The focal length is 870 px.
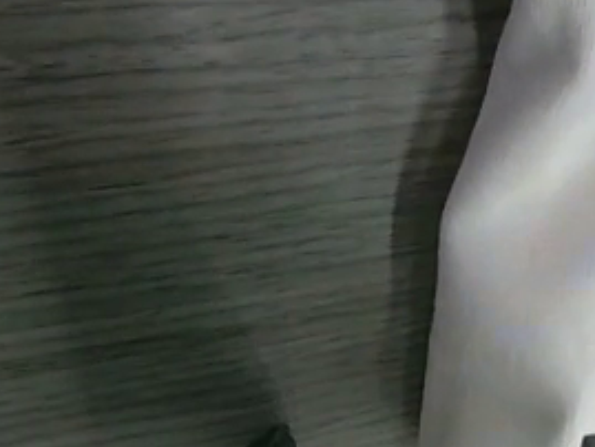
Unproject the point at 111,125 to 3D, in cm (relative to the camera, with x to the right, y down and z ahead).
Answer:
(-2.5, -1.3, 12.7)

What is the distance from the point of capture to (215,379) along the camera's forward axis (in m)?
0.144

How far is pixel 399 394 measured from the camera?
15.6 centimetres

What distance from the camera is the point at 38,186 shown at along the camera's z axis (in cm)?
12.7

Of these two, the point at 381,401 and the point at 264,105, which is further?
the point at 381,401

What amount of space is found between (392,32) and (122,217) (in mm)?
48

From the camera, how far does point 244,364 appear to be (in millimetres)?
145

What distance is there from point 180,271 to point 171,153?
0.018m

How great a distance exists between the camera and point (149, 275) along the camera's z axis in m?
0.135

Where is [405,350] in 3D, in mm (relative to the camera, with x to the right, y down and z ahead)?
(19, 22, 153)

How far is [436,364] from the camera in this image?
0.506 ft

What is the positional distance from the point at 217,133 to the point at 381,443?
6.4 centimetres

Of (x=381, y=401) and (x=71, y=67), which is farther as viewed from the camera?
(x=381, y=401)

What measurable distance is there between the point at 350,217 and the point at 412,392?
0.037m

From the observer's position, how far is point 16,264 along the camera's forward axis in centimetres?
13.0

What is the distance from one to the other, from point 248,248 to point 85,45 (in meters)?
0.036

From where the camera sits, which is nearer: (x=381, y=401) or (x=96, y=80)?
(x=96, y=80)

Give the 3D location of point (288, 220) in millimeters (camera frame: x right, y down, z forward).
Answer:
(-1, 0, 139)

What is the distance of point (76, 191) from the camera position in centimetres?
12.9

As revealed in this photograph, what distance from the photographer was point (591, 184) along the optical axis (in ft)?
0.474
